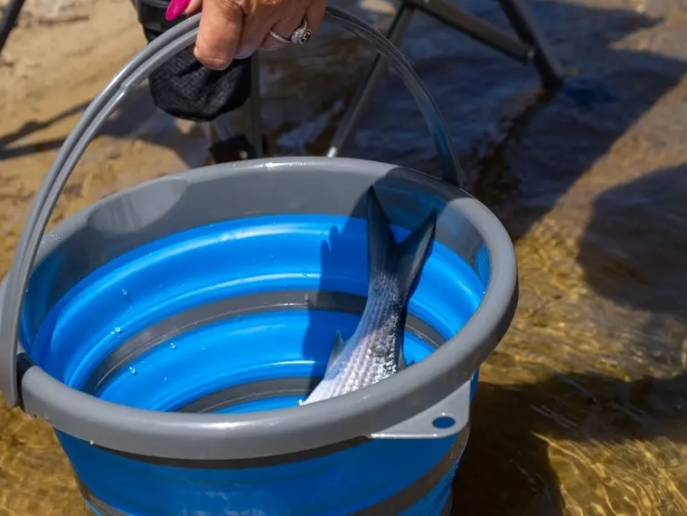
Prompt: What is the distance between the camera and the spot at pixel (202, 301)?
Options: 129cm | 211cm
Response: 129cm

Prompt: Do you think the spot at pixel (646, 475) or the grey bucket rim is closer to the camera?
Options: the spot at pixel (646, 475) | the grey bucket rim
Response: the grey bucket rim

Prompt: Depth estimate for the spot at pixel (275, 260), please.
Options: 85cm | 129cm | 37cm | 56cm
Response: 129cm

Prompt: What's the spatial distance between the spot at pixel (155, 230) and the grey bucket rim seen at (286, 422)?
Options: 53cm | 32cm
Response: 32cm

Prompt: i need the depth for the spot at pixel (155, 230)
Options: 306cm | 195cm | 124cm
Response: 124cm

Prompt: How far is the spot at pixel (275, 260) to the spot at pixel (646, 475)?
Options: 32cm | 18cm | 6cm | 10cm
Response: 32cm

